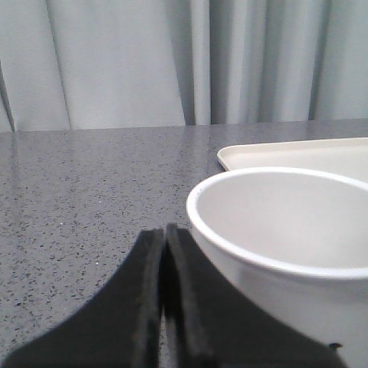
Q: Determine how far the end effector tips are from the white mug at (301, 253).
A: Distance is 4.6 in.
